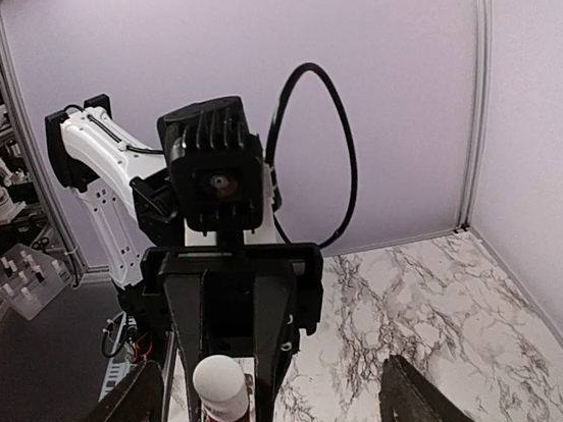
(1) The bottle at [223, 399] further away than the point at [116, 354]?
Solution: nope
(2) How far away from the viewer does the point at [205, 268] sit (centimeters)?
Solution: 17.7 cm
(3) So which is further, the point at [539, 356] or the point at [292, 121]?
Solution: the point at [292, 121]
